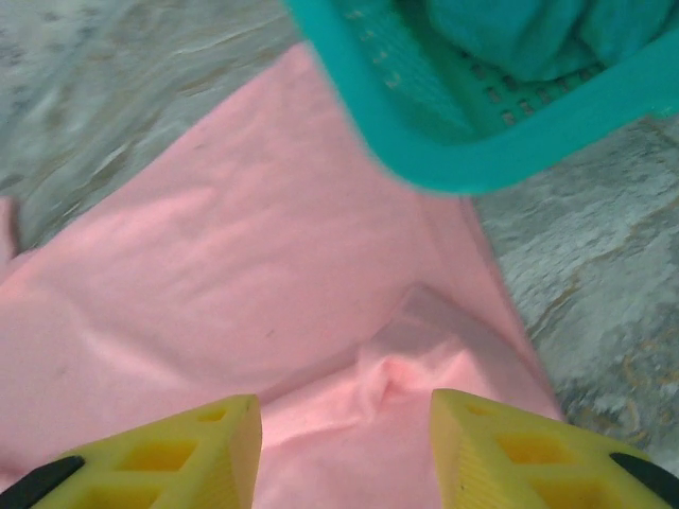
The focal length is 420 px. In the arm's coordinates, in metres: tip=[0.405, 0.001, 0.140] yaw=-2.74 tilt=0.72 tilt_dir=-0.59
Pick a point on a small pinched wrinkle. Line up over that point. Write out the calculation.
Small pinched wrinkle: at (393, 370)
Where the gripper would land: (444, 362)
Offset right in the picture ≈ -0.023 m
Offset up in the picture ≈ -0.004 m
Picture right, in the arm's axes = (cos(yaw), sin(yaw)) = (cos(-2.74), sin(-2.74)) = (-0.920, -0.391)
Picture up, in the arm's axes = (-sin(yaw), cos(yaw)) = (0.391, -0.920)
Move = offset right × picture right + offset up × picture up = -0.023 × (-0.920, -0.391) + (-0.004) × (0.391, -0.920) = (0.020, 0.013) m
Goal = tip + move = (0.405, 0.001) + (0.020, 0.013) = (0.425, 0.014) m
Length of the move = √(0.020² + 0.013²) = 0.024 m
Lined up before moving (within 0.02 m)? 0.024 ≥ 0.02, so no
